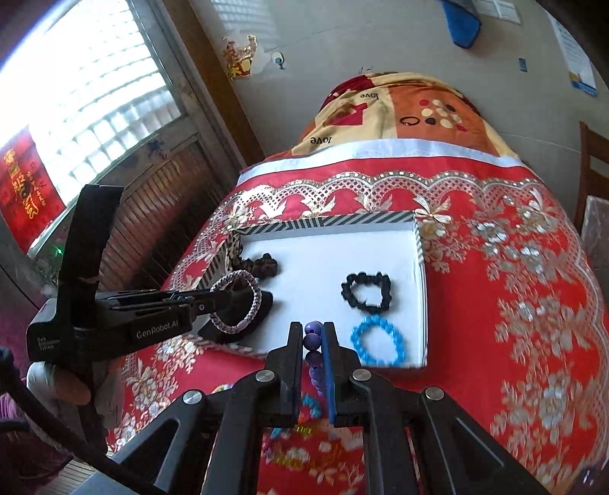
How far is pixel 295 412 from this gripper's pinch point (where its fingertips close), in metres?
0.066

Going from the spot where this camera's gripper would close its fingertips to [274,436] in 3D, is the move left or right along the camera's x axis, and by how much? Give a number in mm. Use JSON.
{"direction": "left", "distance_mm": 35}

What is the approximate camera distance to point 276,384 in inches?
2.84

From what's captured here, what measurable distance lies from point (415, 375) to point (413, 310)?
3.13 inches

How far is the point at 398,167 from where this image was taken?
15.60 inches

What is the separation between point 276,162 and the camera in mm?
543

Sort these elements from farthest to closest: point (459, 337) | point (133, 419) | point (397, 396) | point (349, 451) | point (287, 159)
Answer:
point (287, 159) → point (133, 419) → point (459, 337) → point (349, 451) → point (397, 396)

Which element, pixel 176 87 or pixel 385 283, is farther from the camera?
pixel 176 87

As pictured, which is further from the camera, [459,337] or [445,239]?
[445,239]

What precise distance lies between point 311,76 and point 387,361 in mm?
812

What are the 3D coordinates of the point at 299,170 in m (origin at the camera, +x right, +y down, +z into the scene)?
(-0.016, -0.230, 0.505)

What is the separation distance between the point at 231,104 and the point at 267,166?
427 mm

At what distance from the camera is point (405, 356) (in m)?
0.216

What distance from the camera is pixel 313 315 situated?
29.3 cm

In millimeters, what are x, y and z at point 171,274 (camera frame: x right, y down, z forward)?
(-319, 10, 491)

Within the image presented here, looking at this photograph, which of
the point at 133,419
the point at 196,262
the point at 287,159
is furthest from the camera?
the point at 287,159

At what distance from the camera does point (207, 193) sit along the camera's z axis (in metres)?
0.725

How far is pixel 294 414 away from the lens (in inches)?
2.45

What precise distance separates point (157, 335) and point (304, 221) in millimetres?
305

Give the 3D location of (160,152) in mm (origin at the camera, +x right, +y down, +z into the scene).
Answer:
(-424, -342, 526)

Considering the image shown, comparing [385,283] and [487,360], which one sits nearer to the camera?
[487,360]

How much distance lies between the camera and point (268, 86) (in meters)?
0.641

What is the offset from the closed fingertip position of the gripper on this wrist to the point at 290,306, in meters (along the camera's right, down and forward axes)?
(-0.022, 0.012, 0.186)

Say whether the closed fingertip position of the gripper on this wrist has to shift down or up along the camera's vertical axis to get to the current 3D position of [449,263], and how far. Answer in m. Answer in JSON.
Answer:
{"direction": "up", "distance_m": 0.045}

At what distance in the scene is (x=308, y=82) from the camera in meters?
0.595
